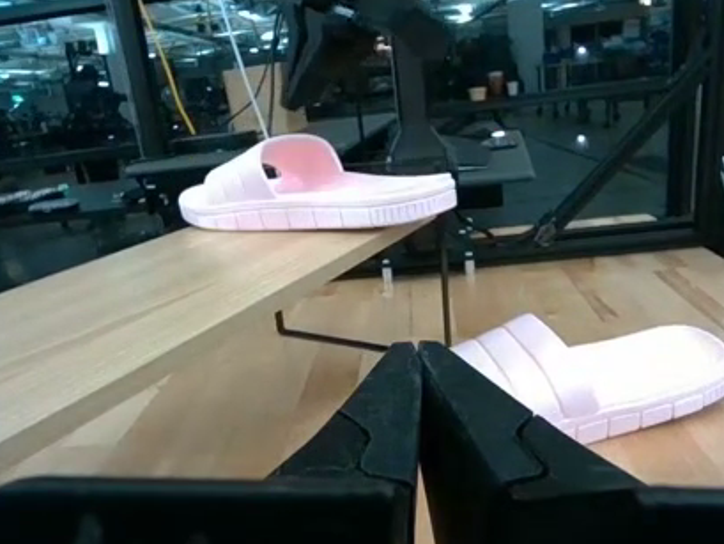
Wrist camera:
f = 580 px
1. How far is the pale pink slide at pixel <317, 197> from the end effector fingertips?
345 millimeters
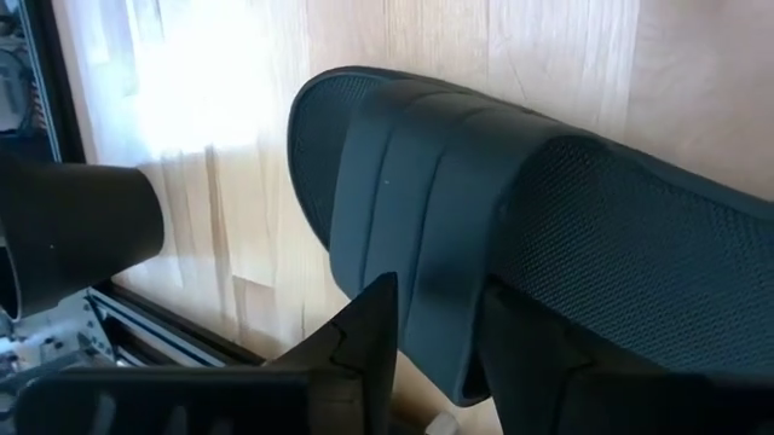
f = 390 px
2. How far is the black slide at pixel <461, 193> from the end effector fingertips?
31 millimeters
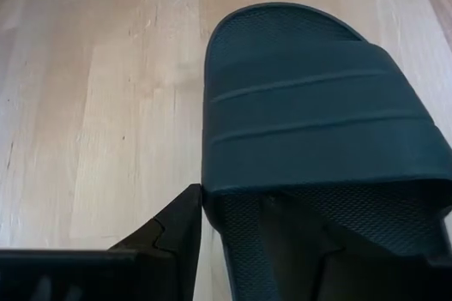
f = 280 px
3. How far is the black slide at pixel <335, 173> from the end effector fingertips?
41 millimeters
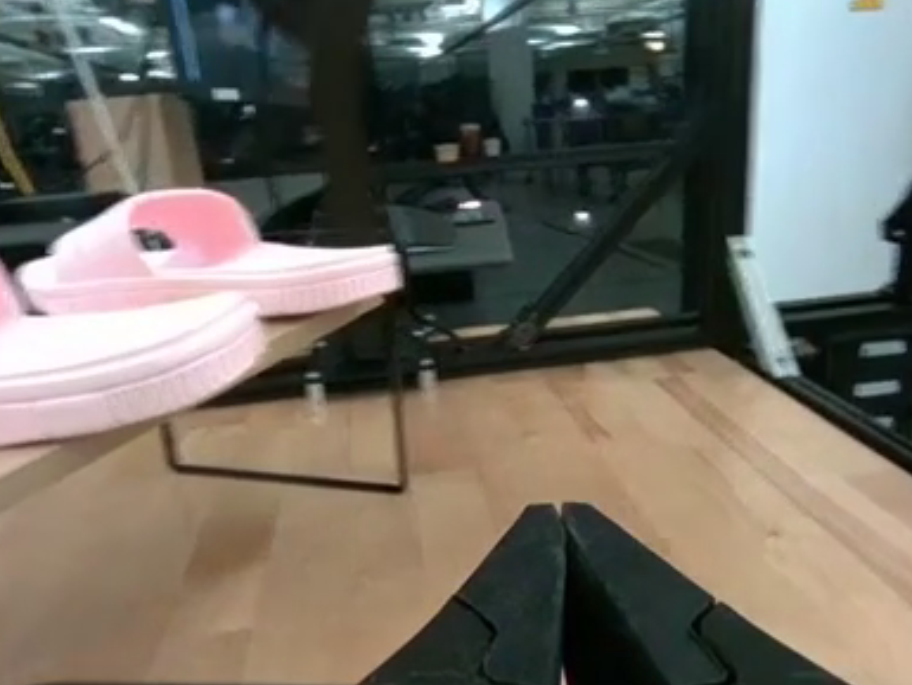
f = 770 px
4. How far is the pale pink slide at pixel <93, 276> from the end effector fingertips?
415 millimeters
